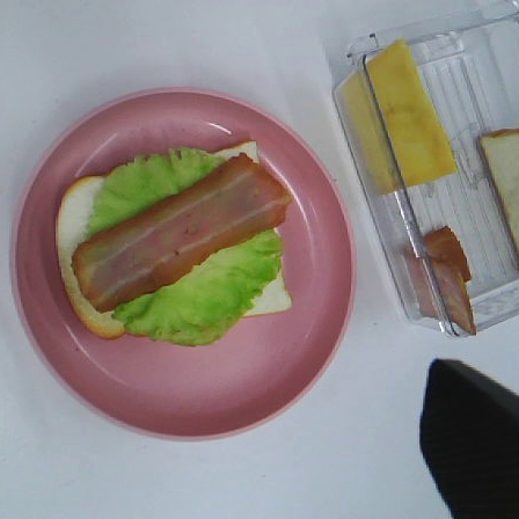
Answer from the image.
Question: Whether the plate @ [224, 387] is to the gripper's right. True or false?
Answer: true

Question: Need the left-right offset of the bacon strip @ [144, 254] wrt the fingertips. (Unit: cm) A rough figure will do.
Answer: Looks like 3 centimetres left.

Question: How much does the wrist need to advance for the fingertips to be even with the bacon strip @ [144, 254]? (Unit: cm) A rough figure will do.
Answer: About 20 centimetres.

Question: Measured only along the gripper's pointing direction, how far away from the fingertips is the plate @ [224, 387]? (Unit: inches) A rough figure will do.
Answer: That'd be 8 inches.

